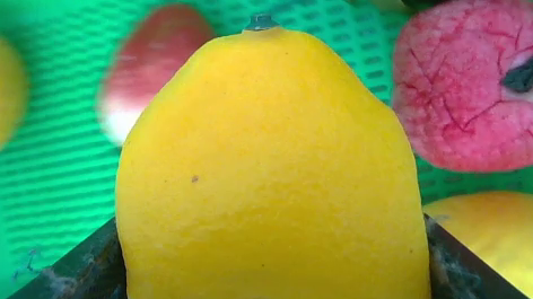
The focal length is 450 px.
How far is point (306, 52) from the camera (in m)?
0.082
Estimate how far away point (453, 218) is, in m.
0.165
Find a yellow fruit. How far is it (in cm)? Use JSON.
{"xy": [271, 202], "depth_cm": 7.0}
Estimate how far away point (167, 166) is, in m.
0.074
